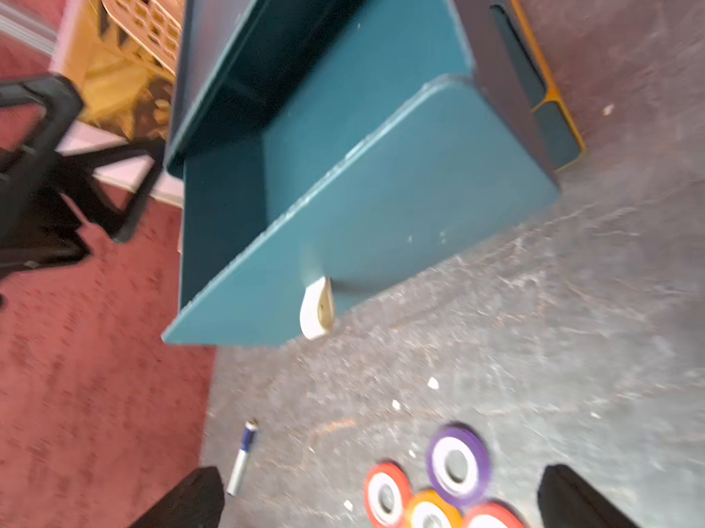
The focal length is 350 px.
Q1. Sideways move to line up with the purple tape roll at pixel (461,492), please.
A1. right by 6.6 cm

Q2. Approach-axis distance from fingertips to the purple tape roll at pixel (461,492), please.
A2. approx. 11.4 cm

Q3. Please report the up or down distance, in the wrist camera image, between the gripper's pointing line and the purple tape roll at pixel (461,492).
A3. down by 16.5 cm

